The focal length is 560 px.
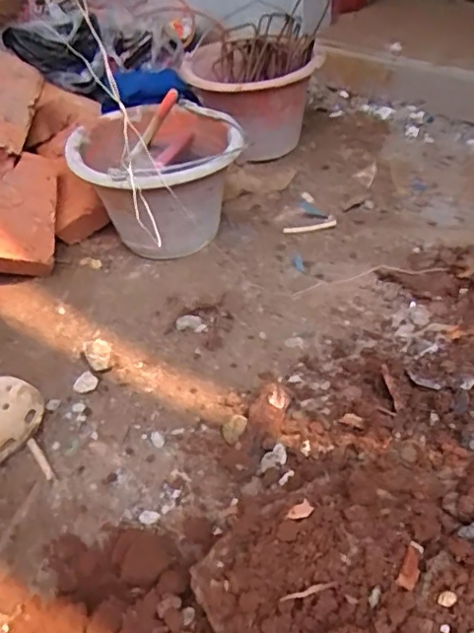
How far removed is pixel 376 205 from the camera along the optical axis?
91.2 cm

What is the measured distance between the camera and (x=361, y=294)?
0.77 metres

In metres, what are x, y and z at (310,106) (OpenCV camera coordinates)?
(0.158, -0.444, 1.195)

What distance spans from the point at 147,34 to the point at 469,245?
2.344ft

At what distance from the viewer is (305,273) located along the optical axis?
813mm

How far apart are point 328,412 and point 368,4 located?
1109 millimetres

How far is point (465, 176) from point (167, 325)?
56.6cm

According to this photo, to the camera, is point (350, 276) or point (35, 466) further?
point (350, 276)

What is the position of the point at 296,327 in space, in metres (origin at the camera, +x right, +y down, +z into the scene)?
(0.078, 0.015, 0.730)

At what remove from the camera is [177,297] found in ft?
2.67

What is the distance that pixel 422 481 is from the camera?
1.448 feet

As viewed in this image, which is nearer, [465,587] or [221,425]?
[465,587]

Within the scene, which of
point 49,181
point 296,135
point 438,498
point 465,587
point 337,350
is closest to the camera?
point 465,587

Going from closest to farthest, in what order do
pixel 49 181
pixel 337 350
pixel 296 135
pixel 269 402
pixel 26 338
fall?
1. pixel 269 402
2. pixel 337 350
3. pixel 26 338
4. pixel 49 181
5. pixel 296 135

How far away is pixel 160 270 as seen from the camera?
0.86 metres

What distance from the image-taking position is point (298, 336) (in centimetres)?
71.7

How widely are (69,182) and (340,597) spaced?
2.440 ft

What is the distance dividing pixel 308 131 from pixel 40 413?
769 mm

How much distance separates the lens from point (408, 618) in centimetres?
32.2

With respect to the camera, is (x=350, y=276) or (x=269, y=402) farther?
(x=350, y=276)

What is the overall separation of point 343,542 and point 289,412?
9.26 inches

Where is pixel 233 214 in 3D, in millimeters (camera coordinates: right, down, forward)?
(-6, -171, 949)

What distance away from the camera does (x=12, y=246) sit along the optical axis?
81.1 cm
